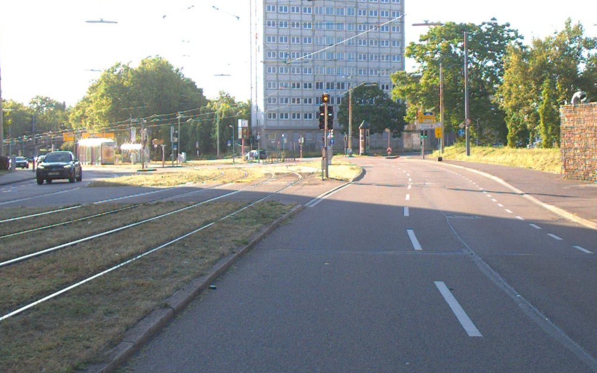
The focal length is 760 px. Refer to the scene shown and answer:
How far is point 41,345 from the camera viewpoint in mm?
5880

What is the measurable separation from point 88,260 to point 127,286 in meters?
2.25

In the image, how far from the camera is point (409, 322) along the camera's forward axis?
7246 mm

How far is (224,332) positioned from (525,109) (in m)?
66.0

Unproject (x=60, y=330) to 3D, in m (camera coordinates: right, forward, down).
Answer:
(-1.89, 6.33, 1.09)

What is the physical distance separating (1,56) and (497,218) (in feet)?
191

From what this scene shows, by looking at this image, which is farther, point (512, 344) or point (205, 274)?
point (205, 274)

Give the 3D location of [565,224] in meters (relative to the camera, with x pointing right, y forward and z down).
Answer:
(6.25, 17.47, 0.87)

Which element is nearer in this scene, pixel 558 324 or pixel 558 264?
pixel 558 324

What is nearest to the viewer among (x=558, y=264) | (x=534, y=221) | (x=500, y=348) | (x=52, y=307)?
(x=500, y=348)

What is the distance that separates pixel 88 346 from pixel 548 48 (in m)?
72.9

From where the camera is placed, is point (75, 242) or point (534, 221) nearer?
point (75, 242)

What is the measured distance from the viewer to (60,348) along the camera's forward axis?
227 inches

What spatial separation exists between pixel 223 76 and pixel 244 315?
6149 centimetres

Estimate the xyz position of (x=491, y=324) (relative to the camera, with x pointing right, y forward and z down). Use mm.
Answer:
(1837, 7180, 1250)

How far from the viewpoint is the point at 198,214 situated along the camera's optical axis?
18.7m

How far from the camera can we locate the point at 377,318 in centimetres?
746

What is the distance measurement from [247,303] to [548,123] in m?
56.2

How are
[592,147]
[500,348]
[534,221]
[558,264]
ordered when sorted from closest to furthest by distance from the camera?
[500,348] < [558,264] < [534,221] < [592,147]

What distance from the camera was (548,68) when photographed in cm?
6738

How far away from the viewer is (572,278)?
32.3 feet

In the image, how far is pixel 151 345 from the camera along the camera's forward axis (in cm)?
636

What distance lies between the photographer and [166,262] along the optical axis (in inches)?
404
